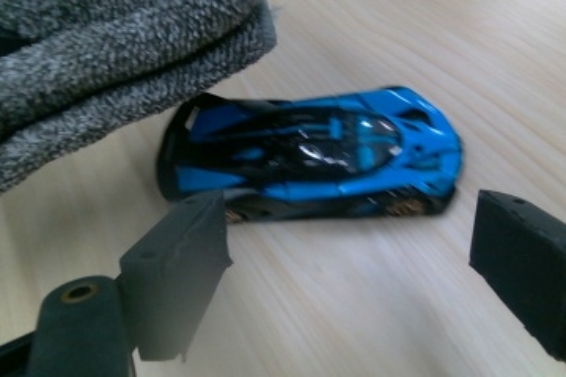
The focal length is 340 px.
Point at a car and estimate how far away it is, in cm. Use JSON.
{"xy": [351, 154], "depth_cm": 16.3}
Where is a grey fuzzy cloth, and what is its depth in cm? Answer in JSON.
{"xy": [123, 57], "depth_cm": 10.9}
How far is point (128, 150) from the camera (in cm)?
21.8
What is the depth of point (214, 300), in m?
0.164
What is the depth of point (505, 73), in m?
0.208
